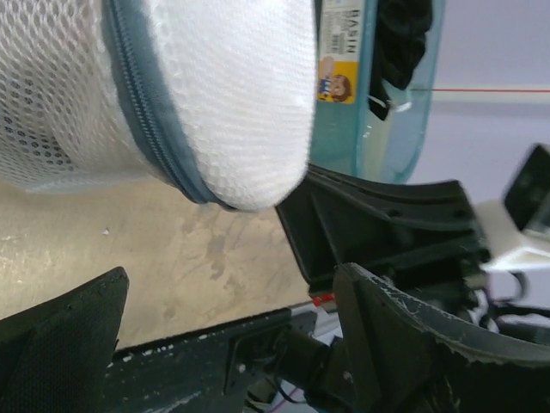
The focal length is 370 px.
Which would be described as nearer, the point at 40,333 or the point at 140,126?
the point at 40,333

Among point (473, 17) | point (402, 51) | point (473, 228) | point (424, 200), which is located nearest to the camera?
point (473, 228)

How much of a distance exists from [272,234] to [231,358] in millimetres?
146

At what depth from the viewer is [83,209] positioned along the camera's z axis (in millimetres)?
241

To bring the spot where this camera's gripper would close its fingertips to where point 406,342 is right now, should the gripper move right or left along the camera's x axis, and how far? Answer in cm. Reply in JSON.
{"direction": "right", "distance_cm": 5.0}

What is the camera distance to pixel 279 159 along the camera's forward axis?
172 millimetres

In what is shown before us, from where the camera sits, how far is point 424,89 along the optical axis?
543mm

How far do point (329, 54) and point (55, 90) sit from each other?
0.318 metres

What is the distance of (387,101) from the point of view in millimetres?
450

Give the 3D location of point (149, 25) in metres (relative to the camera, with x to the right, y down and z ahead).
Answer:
(-0.035, -0.050, 0.101)

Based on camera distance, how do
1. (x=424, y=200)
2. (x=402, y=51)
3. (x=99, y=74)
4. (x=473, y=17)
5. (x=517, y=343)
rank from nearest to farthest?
(x=517, y=343) < (x=99, y=74) < (x=424, y=200) < (x=402, y=51) < (x=473, y=17)

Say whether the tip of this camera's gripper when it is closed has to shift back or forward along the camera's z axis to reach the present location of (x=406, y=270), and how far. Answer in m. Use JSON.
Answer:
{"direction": "forward", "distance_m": 0.062}

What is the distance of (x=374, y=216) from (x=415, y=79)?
396 mm

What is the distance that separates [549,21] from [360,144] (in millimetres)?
468

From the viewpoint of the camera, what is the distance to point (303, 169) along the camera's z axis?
0.206 m

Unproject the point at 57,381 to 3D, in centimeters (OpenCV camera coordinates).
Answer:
(-5.8, 4.6, 9.4)

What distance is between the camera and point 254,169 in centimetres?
14.8

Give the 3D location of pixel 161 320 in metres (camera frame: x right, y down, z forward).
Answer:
(-0.100, 0.101, 0.320)

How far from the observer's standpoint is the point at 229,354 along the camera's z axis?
1.324 ft

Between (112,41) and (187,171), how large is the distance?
4.3 cm

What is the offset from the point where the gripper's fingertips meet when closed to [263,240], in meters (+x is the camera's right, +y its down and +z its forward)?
(0.002, 0.013, 0.276)

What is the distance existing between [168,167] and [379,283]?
3.12 inches

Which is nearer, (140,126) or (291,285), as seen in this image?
(140,126)

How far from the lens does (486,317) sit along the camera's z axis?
8.69 inches

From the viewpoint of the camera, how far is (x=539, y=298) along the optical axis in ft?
1.890

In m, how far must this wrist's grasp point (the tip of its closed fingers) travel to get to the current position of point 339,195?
0.088

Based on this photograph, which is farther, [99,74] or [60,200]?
[60,200]
